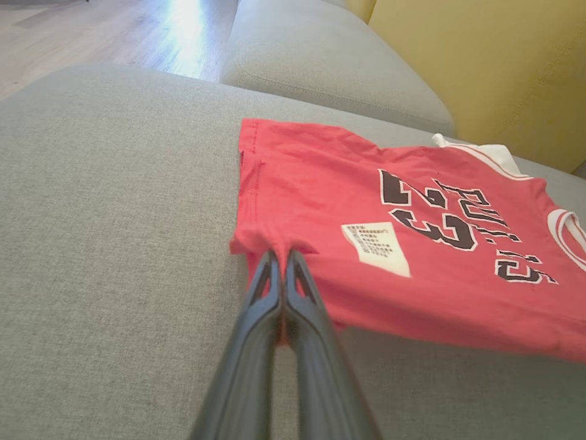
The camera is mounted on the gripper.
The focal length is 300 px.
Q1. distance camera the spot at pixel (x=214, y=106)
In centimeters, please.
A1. Approximately 37.9 centimeters

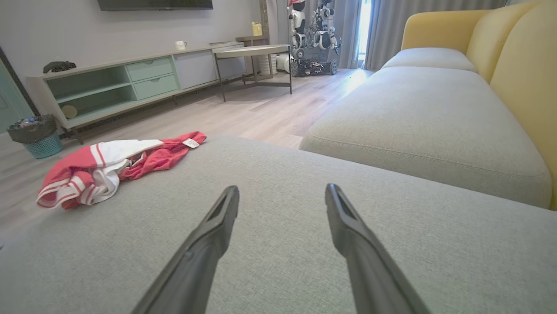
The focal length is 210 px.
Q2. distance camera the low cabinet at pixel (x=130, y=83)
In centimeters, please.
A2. Approximately 178.6 centimeters

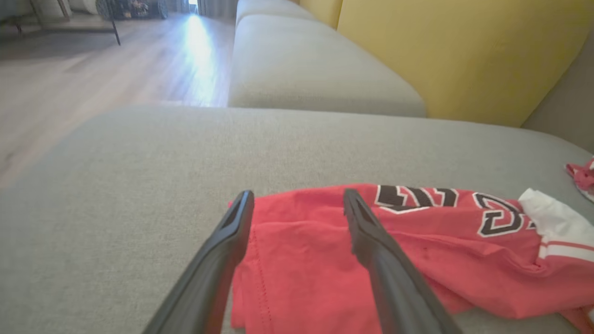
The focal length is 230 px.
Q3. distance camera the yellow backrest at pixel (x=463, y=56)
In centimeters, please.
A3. Approximately 58.8 centimeters

